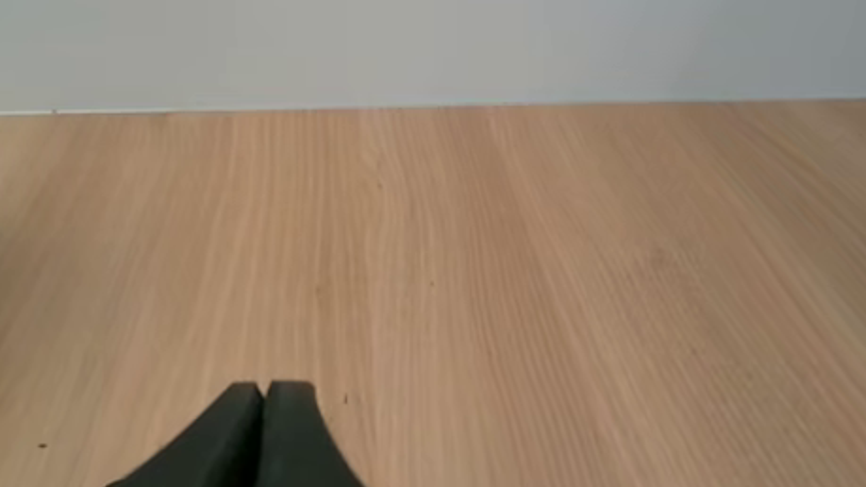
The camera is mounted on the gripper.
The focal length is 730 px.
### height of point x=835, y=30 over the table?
4.7 centimetres

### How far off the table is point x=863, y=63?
2.3 centimetres

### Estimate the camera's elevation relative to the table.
22.1 centimetres

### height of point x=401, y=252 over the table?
0.0 centimetres

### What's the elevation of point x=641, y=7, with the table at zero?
6.4 centimetres

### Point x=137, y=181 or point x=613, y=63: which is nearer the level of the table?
point x=137, y=181

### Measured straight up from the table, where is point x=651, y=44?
3.9 centimetres

